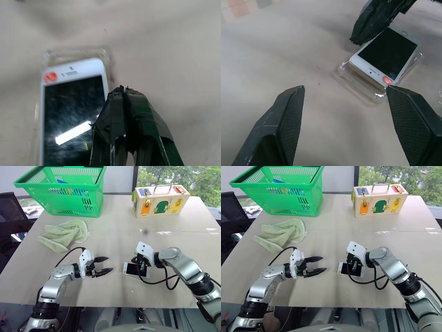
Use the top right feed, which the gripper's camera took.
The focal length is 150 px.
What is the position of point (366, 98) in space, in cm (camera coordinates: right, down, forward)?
(3.4, 1.5, 14.4)

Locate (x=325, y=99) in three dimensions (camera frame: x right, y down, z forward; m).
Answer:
(-0.006, 0.015, 0.134)

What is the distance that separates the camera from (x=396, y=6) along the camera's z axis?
0.514 ft

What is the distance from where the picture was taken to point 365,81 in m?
0.157

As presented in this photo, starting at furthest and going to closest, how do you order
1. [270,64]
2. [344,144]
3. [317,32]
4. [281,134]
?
[317,32] > [270,64] > [344,144] > [281,134]

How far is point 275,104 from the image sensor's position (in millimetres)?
71

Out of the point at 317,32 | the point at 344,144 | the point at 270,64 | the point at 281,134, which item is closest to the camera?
the point at 281,134

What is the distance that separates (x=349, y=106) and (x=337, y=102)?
0.010 m

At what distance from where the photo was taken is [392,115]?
9.6 cm

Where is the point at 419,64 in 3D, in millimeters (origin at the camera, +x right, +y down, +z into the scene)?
(116, -24, 196)

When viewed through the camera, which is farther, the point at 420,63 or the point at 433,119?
the point at 420,63

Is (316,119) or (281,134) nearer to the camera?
(281,134)

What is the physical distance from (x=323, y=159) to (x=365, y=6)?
15.6cm

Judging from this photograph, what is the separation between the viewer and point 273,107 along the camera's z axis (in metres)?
0.069

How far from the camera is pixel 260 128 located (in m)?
0.060

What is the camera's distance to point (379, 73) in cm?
15.6

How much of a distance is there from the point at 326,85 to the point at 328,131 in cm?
4.8

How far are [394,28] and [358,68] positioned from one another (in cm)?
10.1

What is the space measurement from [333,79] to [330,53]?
41 mm

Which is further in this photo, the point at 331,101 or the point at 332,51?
the point at 332,51

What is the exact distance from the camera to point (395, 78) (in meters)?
0.156

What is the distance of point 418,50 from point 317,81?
0.161m

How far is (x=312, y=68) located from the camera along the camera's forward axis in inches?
6.29
